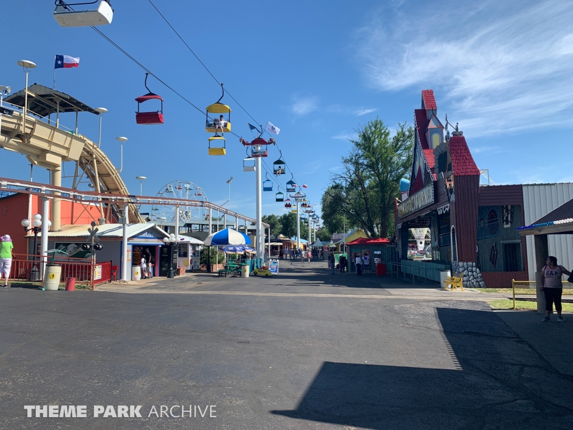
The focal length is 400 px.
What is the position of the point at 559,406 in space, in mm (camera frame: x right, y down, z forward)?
(3388, 2368, 4938)

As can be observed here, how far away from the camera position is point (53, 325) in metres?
8.97

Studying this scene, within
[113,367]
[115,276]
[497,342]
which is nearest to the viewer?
[113,367]

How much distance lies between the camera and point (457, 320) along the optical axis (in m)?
10.4

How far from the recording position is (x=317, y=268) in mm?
36188

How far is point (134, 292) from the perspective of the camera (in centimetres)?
1667

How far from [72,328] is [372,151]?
105 ft

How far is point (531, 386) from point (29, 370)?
7.29 metres

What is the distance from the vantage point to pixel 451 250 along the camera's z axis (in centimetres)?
1983

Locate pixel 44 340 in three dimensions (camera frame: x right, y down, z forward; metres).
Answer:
(-4.66, 2.41, 7.68)

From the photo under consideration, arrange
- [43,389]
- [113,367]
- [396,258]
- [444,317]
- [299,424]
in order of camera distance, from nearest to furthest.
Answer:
[299,424], [43,389], [113,367], [444,317], [396,258]

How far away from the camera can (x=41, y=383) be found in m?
5.37

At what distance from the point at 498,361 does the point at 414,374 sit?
1.91 metres

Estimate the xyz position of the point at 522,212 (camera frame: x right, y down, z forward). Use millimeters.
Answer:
(11237, -120, 18938)

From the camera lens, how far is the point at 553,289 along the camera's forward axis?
32.4 ft

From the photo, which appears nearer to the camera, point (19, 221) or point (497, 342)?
point (497, 342)

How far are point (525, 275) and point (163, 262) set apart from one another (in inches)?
797

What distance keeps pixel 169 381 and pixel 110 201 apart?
63.7ft

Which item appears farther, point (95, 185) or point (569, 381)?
point (95, 185)

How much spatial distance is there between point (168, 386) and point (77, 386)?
3.95ft

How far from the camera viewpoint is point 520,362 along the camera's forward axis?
6820 millimetres

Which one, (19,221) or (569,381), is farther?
(19,221)

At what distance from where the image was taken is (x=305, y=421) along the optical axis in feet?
14.3
